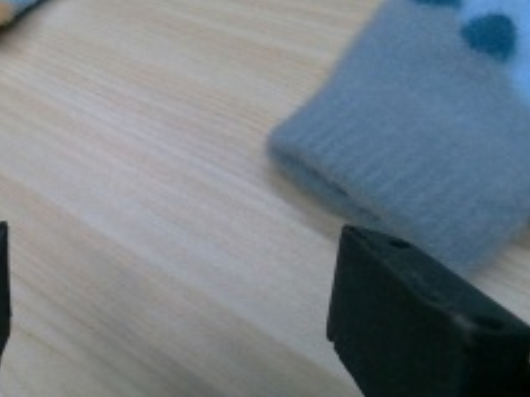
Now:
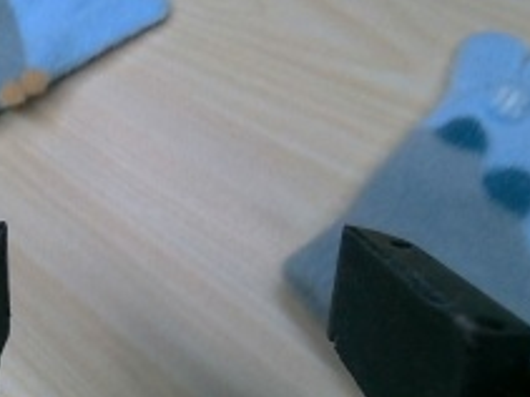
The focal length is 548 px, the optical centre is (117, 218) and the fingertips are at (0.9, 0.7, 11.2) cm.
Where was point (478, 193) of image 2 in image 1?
[457, 46]
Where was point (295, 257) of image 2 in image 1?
[279, 128]
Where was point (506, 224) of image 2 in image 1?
[489, 72]
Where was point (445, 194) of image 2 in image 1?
[424, 53]
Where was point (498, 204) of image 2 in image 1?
[479, 55]
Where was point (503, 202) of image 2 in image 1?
[483, 52]
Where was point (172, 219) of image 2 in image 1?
[150, 123]
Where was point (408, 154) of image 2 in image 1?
[383, 21]
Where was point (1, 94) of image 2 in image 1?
out of view
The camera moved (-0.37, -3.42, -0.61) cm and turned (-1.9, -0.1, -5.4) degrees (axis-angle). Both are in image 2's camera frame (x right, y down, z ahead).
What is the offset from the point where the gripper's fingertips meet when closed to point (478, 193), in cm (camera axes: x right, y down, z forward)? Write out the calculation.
Same point in image 1: (457, 46)
Lens distortion: small
Corrected for the turn = (457, 46) rotated by (1.9, 0.1, 5.4) degrees = (477, 59)
Disparity in y = 59 - 193 = -134 px
Pixels from centre = 59 - 218 = -159 px
Depth = (focal length * move down - pixels from centre * move ahead) / disparity = (548 * (-3.42) - (-159) * (-0.61)) / (-134) = (-1874.16 - 96.99) / (-134) = -1971.15 / (-134) = 14.7 cm
Right of the camera = (x - centre x) * depth / focal length = (478 - 117) * 14.7 / 548 = 9.7 cm
Down from the camera = (y - centre y) * depth / focal length = (193 - 218) * 14.7 / 548 = -0.7 cm
From the fingertips = (right, down, depth) - fingertips = (9.7, -0.7, 14.7) - (0.9, 0.7, 11.2) = (8.8, -1.4, 3.5) cm
Between the fingers? no
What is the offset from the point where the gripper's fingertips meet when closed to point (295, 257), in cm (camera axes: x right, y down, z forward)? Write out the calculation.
Same point in image 1: (279, 128)
Lens distortion: small
Corrected for the turn = (279, 128) rotated by (1.9, 0.1, 5.4) degrees = (290, 125)
Disparity in y = 125 - 257 = -132 px
Pixels from centre = 125 - 218 = -93 px
Depth = (focal length * move down - pixels from centre * move ahead) / disparity = (548 * (-3.42) - (-93) * (-0.61)) / (-132) = (-1874.16 - 56.73) / (-132) = -1930.89 / (-132) = 14.6 cm
Right of the camera = (x - centre x) * depth / focal length = (295 - 117) * 14.6 / 548 = 4.7 cm
Down from the camera = (y - centre y) * depth / focal length = (257 - 218) * 14.6 / 548 = 1.0 cm
From the fingertips = (right, down, depth) - fingertips = (4.7, 1.0, 14.6) - (0.9, 0.7, 11.2) = (3.8, 0.3, 3.4) cm
Between the fingers? no
